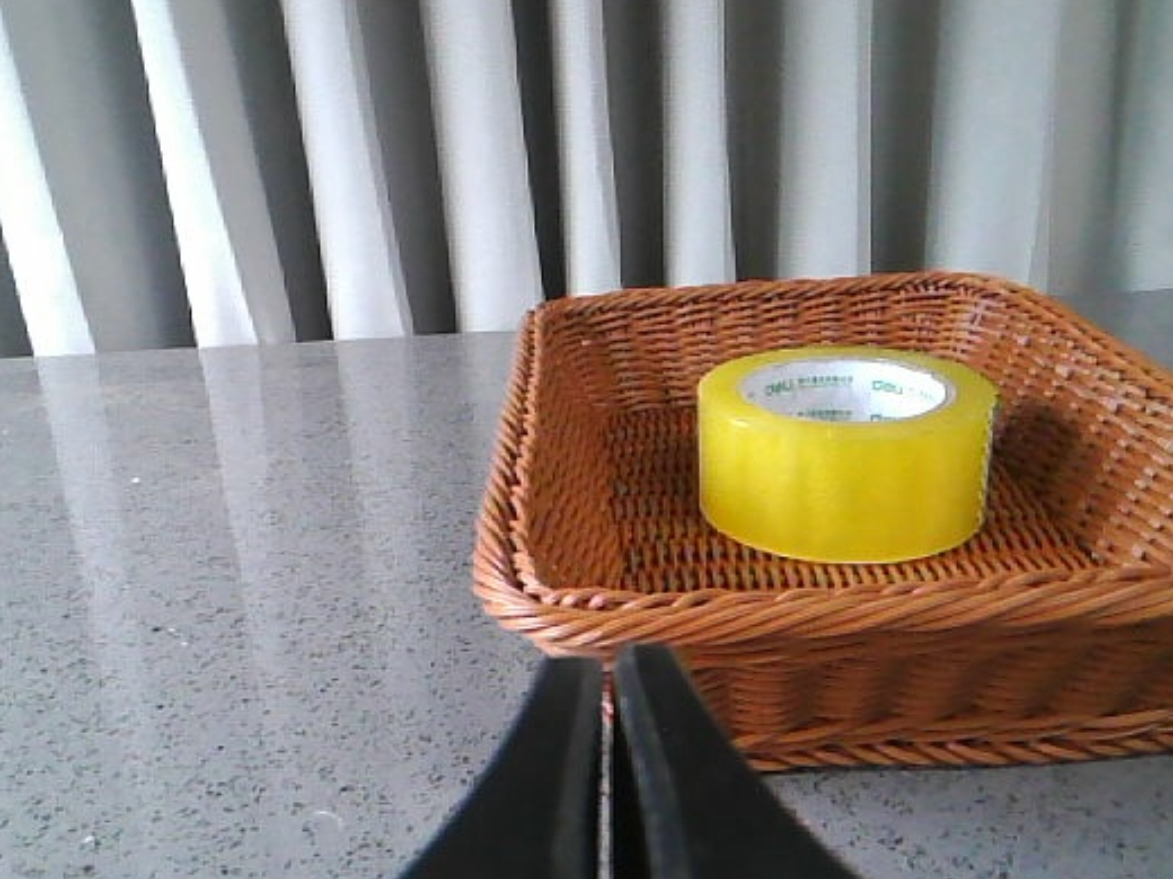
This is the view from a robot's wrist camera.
4.5 cm wide hole, the tape pass or not
no

Of the tape and the brown wicker basket, which lies nearer to the camera? Reply in plain English.
The tape and the brown wicker basket differ in depth, and the closer of them is the brown wicker basket.

